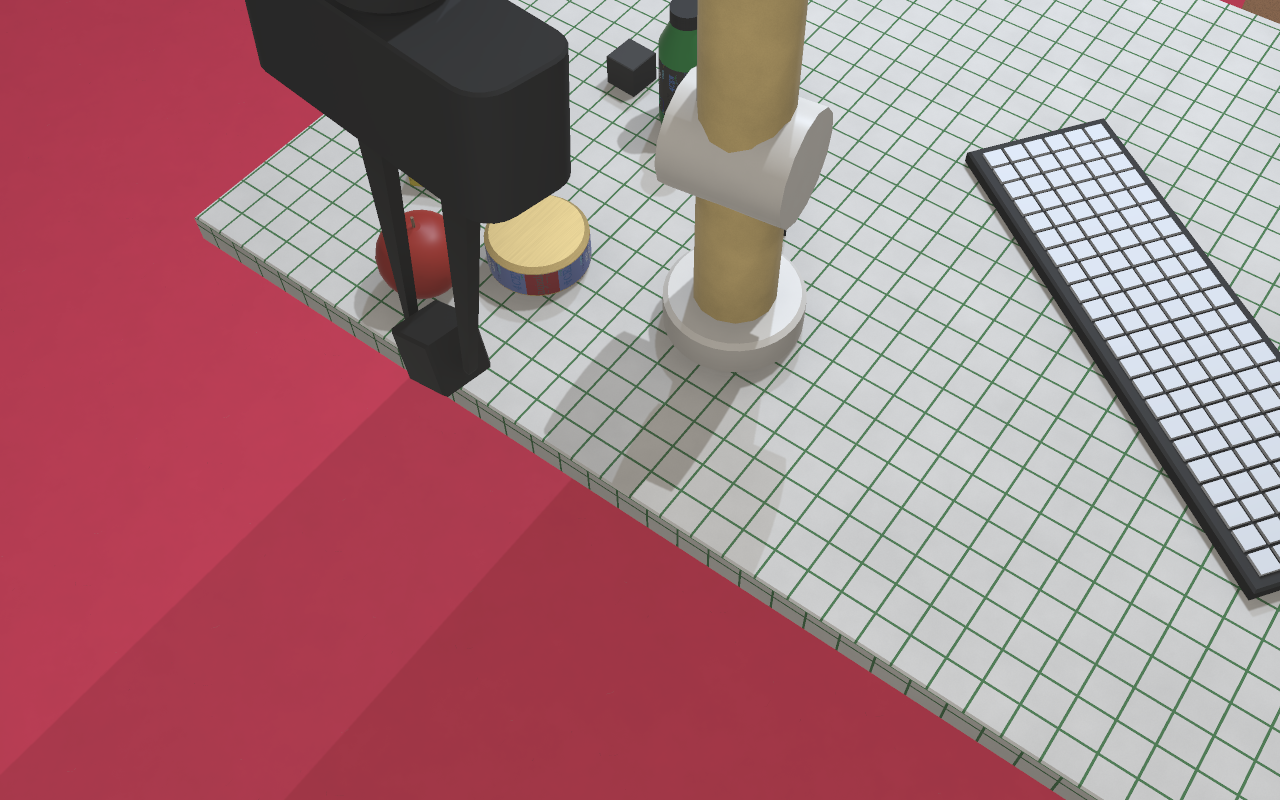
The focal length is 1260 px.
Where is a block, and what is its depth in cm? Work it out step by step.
Position in the image: (631, 67)
Edge pixels: (619, 88), (643, 46)
Size in the image = √((643 - 619)² + (88 - 46)²) = 48 px
True size ≈ 4.3 cm
Depth = focal length × true size / size in the image = 1260 × 4.3 / 48 = 112.9 cm
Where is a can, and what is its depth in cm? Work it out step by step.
Position in the image: (540, 248)
Edge pixels: (491, 272), (589, 228)
Size in the image = √((589 - 491)² + (272 - 228)²) = 107 px
True size ≈ 8.6 cm
Depth = focal length × true size / size in the image = 1260 × 8.6 / 107 = 101.3 cm
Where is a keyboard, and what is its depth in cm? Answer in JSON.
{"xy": [1154, 329], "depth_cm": 96.3}
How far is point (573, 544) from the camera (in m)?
1.88
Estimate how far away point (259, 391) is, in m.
2.05
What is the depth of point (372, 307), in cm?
101.2
